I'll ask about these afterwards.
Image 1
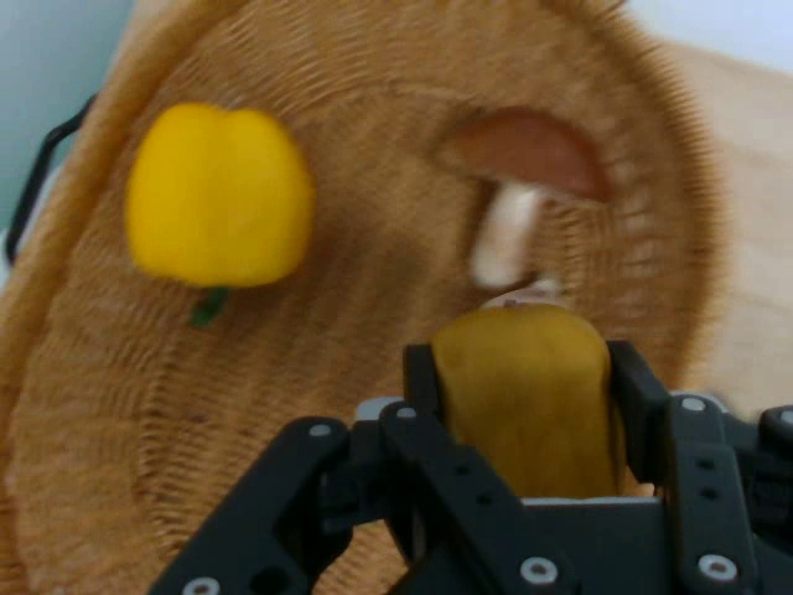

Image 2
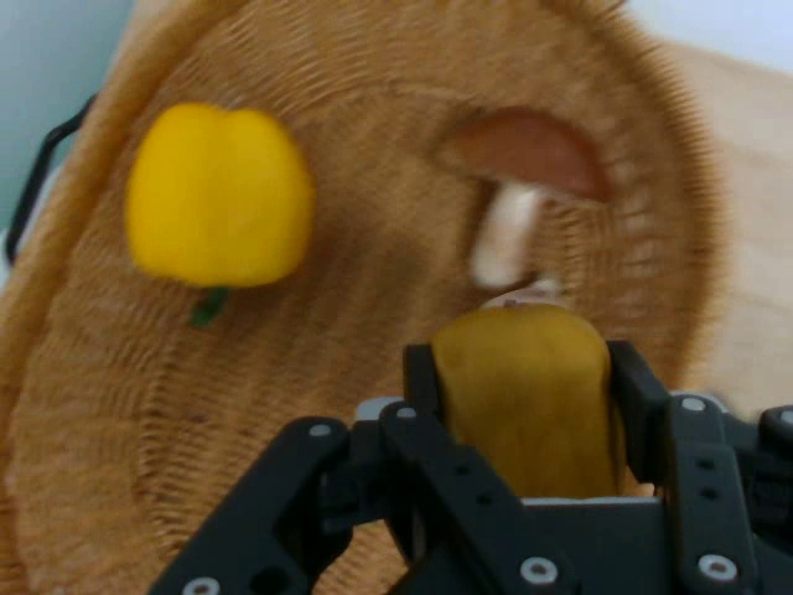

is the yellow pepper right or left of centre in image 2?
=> left
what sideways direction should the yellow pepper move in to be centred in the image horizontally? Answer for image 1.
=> right
